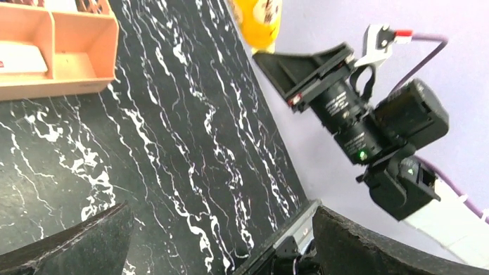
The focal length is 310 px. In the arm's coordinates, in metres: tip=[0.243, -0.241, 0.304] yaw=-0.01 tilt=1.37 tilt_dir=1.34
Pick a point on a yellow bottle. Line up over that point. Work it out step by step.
Yellow bottle: pixel (262, 24)
Going straight down, the gripper lands at: (33, 257)
Gap right in the image ≈ 0.113 m
Gap up in the image ≈ 0.255 m
Image right, in the arm's axes = (cos(yaw), sin(yaw)) = (cos(-0.01), sin(-0.01)) = (1.000, -0.010)
Image up, in the arm's axes = (-sin(yaw), cos(yaw)) = (0.010, 1.000)
Move = gap right × image right + gap up × image up = 0.113 × (1.000, -0.010) + 0.255 × (0.010, 1.000) = (0.116, 0.254) m
New position = tip + move = (0.243, -0.241) + (0.116, 0.254) = (0.359, 0.013) m
Distance to move = √(0.116² + 0.254²) = 0.279 m
Lined up to begin with (within 0.02 m)? 0.279 ≥ 0.02, so no
